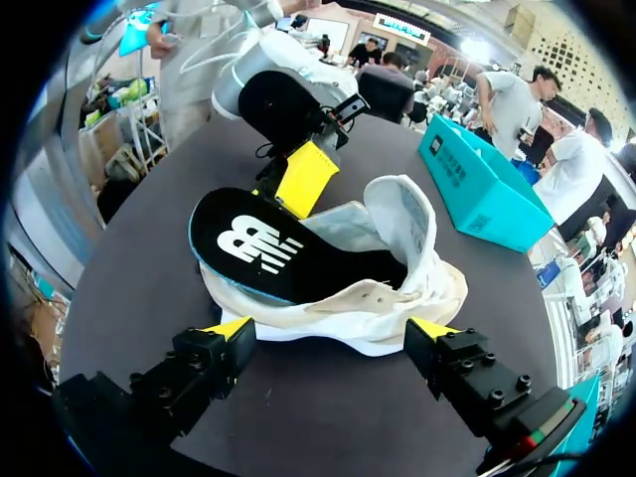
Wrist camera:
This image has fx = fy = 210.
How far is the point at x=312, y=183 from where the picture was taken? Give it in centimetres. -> 12.4 centimetres
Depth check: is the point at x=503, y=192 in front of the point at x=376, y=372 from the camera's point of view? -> no
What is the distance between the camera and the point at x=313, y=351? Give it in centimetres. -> 19.2 centimetres
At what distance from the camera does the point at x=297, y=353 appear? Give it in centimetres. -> 18.8 centimetres
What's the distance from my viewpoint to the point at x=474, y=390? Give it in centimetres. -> 4.1 centimetres
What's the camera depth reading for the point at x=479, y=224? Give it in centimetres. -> 34.3 centimetres
